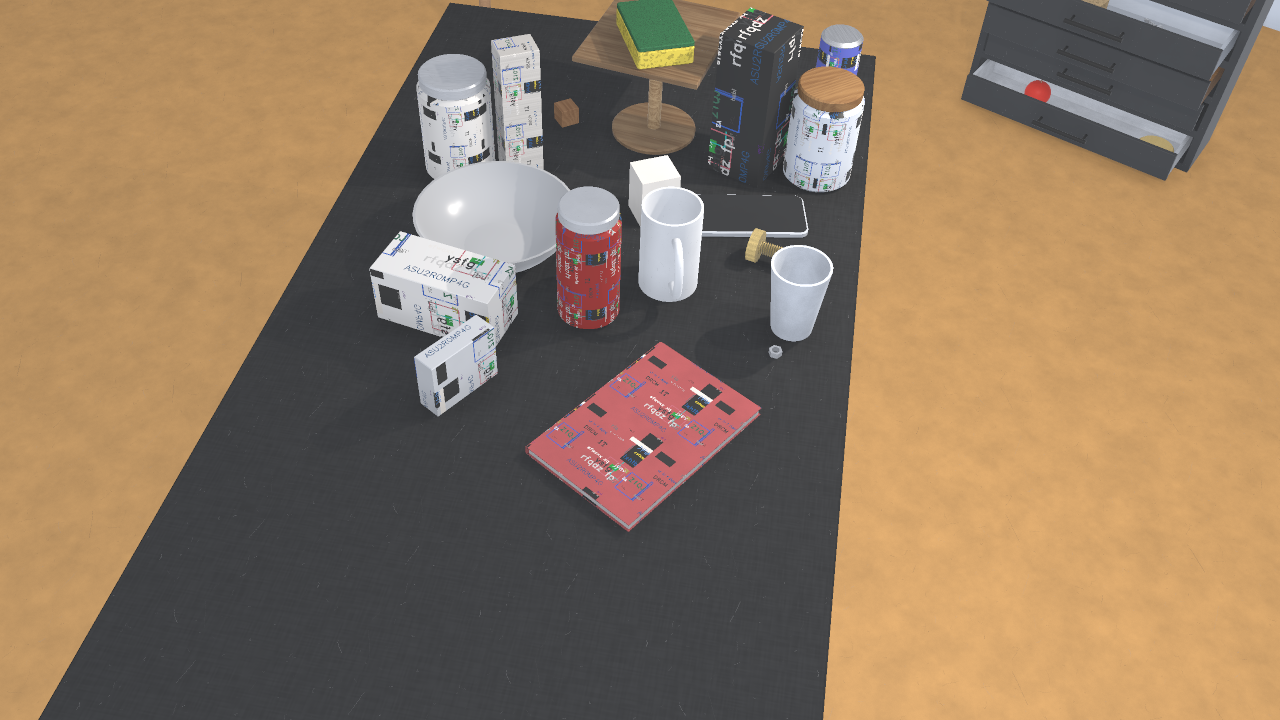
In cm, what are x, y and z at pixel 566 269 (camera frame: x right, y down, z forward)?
(-7.7, -9.5, 123.7)

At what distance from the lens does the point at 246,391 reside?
1.219 metres

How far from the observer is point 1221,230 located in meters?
2.652

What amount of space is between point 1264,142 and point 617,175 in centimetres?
211.8

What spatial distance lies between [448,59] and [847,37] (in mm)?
495

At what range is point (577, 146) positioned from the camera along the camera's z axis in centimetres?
152.7

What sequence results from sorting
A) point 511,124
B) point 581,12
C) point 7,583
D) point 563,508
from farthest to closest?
point 581,12, point 7,583, point 511,124, point 563,508

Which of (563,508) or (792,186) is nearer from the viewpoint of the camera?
(563,508)

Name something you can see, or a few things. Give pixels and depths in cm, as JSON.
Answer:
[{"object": "bowl", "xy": [493, 211], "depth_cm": 141.8}, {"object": "box", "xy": [518, 99], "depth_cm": 139.1}]

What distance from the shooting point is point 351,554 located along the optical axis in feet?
3.564

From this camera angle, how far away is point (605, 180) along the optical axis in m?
1.480

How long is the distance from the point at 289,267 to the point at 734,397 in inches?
59.69

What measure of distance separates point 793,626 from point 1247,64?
2751mm

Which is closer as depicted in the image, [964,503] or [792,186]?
[792,186]

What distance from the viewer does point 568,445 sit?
116.9 centimetres

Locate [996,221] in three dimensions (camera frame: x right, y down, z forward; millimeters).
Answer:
(799, -310, 2649)

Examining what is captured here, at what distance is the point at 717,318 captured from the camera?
1.316 m

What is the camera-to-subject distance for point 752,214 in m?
1.430
